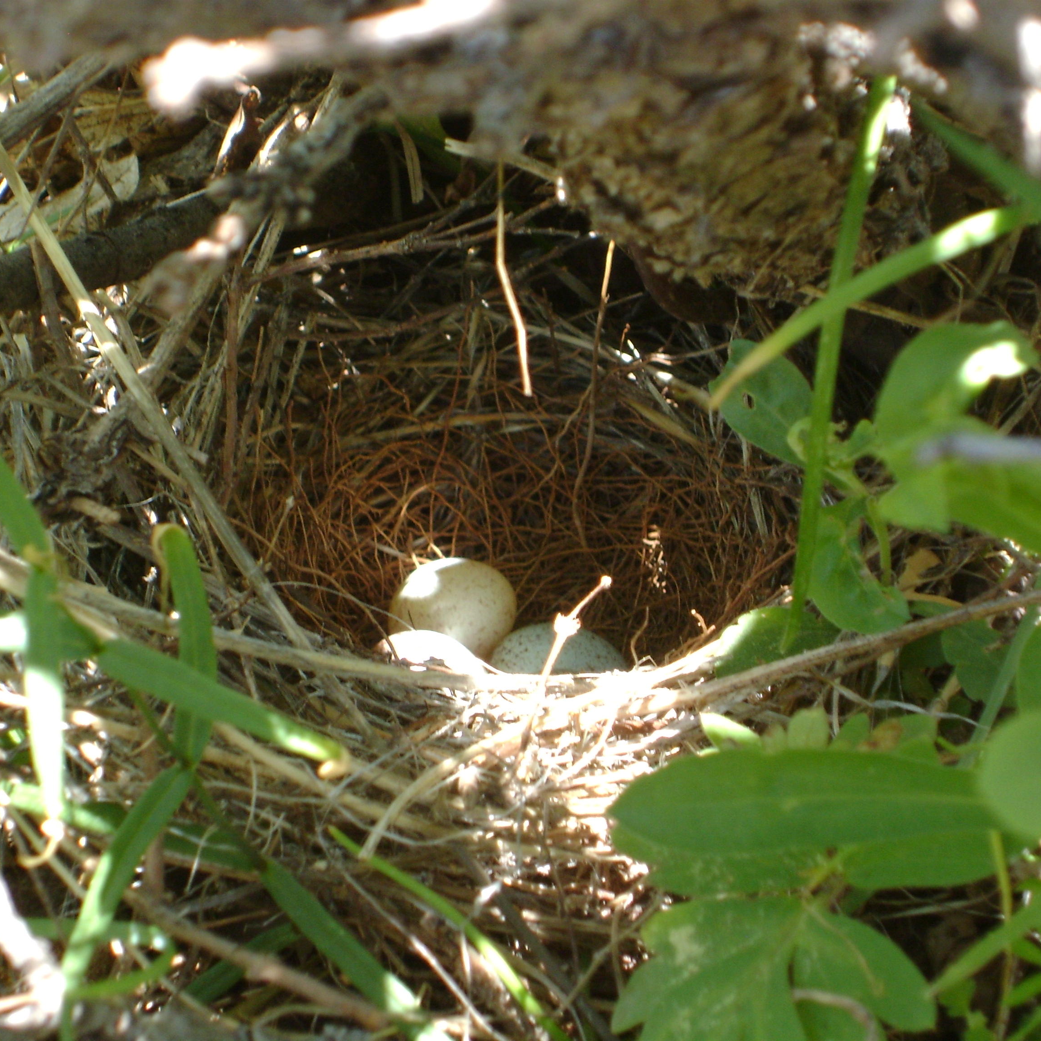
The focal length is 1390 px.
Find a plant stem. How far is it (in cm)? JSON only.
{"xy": [836, 339], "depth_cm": 19.1}
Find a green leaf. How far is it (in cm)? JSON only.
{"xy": [797, 803], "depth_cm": 16.6}
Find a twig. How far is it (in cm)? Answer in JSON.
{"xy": [261, 965], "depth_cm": 17.7}
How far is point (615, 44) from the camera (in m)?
0.16
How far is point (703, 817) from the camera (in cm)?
16.9
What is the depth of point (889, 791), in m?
0.16
